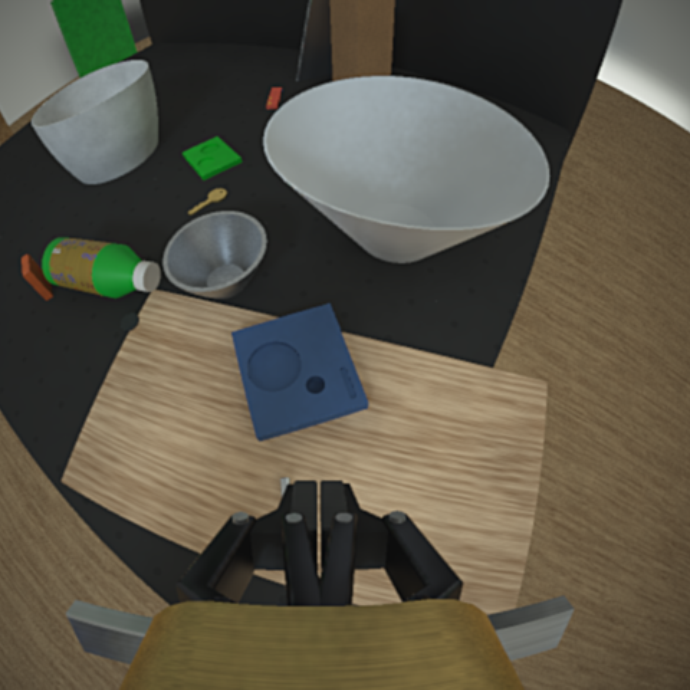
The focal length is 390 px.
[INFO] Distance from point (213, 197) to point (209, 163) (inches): 3
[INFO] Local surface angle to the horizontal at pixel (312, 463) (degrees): 0
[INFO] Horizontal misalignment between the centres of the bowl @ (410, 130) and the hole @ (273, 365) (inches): 8
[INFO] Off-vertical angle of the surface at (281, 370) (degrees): 90
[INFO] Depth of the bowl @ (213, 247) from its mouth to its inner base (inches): 2
